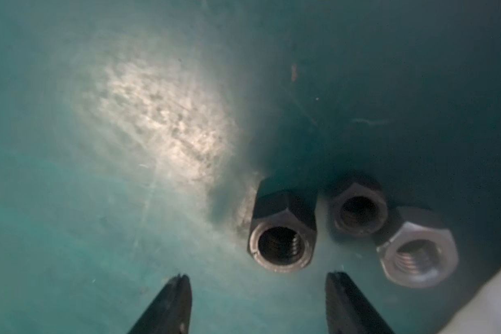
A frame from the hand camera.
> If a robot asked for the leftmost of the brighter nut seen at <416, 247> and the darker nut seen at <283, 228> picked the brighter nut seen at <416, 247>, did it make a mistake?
yes
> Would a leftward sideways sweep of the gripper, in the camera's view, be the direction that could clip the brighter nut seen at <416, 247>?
no
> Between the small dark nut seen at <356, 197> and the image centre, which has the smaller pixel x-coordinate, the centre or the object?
the centre
